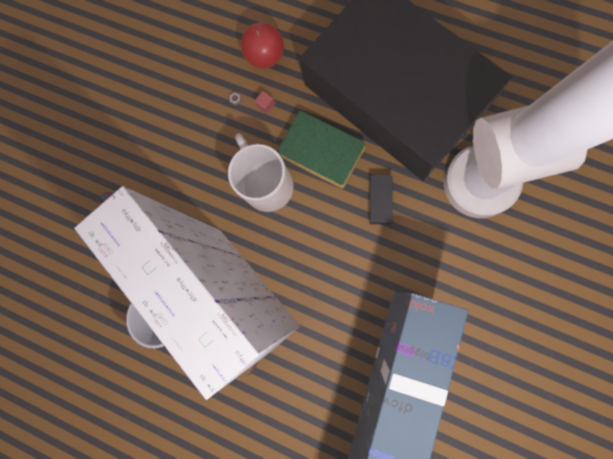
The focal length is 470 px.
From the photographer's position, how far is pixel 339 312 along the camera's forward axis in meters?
0.682

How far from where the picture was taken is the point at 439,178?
69.3 cm

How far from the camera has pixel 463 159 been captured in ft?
2.159

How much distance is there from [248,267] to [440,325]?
0.314 m

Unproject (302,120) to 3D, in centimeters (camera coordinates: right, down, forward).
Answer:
(-0.6, -16.3, 69.8)

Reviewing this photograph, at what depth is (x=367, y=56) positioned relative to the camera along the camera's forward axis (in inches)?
25.09

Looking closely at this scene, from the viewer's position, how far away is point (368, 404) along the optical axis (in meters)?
0.574

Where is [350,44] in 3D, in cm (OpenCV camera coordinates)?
(6.1, -25.5, 64.2)

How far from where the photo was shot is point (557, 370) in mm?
643

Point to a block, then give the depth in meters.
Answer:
[380, 199], 0.671 meters

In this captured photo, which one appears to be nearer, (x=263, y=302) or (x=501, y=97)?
(x=263, y=302)

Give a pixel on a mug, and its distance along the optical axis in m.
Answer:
(260, 177), 0.717 m

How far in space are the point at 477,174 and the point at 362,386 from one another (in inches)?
13.09

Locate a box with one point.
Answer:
(187, 287)

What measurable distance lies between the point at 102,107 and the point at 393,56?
1.546ft

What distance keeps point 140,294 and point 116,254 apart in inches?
1.64

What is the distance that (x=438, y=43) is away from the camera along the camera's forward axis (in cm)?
63.0

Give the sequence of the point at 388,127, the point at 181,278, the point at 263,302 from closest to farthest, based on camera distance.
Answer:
the point at 181,278 < the point at 263,302 < the point at 388,127

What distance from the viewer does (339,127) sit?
2.358 ft

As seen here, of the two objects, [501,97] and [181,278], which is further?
[501,97]

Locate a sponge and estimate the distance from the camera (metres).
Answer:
(321, 149), 0.689 metres
